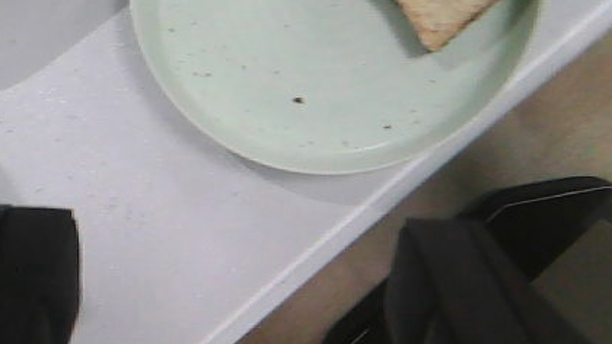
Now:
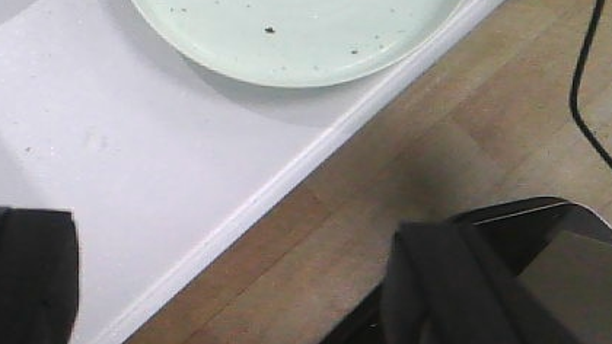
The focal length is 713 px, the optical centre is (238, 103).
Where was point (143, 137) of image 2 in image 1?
[167, 207]
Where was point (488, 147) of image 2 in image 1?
[526, 126]
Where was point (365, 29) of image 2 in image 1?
[401, 102]
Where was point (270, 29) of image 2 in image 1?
[298, 99]
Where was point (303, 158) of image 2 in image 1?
[332, 236]
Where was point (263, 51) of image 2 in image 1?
[290, 124]
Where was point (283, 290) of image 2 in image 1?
hidden
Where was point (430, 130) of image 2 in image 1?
hidden
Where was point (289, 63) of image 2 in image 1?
[320, 136]
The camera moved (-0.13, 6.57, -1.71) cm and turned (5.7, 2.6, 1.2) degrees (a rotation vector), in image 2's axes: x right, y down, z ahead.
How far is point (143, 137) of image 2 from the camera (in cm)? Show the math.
Match in image 1: (167, 207)
Lens distortion: small
Without the rotation = (167, 207) rotated by (-5.7, -2.6, -1.2) degrees = (135, 283)
Parallax in y = 283 − 137 = 146 px
Pixels from centre = 283 − 103 = 180 px
Depth = (focal length × move down − pixels from centre × move ahead) / parallax = (713 × 6.57 − 180 × (-1.71)) / 146 = (4684.41 − (-307.8)) / 146 = 4992.21 / 146 = 34.2 cm
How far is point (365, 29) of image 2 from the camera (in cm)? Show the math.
Match in image 1: (401, 102)
Lens distortion: small
Without the rotation = (401, 102) rotated by (-5.7, -2.6, -1.2) degrees = (369, 170)
Parallax in y = 170 − 29 = 141 px
Pixels from centre = 170 − 103 = 67 px
Depth = (focal length × move down − pixels from centre × move ahead) / parallax = (713 × 6.57 − 67 × (-1.71)) / 141 = (4684.41 − (-114.57)) / 141 = 4798.98 / 141 = 34.0 cm
